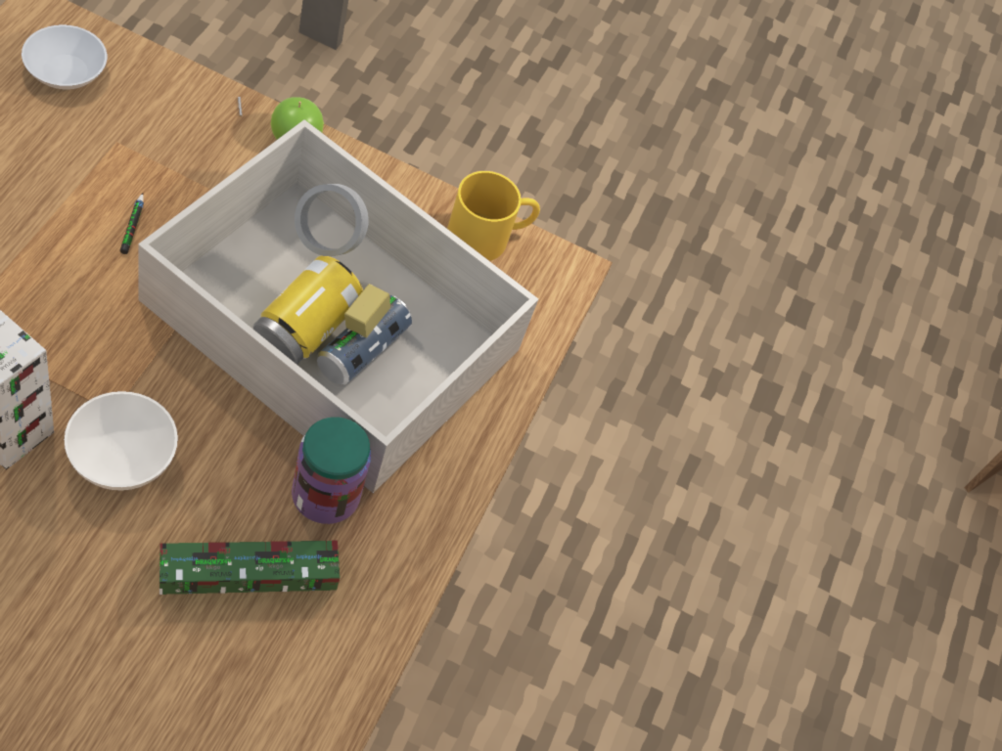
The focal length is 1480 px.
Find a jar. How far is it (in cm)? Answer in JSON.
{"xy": [331, 470], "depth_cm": 168.1}
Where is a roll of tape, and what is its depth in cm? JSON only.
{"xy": [303, 224], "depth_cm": 190.2}
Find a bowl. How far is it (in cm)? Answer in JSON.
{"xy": [120, 440], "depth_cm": 178.3}
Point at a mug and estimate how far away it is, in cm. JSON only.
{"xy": [488, 203], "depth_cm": 206.4}
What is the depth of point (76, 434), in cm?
175.4
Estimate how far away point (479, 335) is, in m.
1.97
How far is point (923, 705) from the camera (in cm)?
281.3
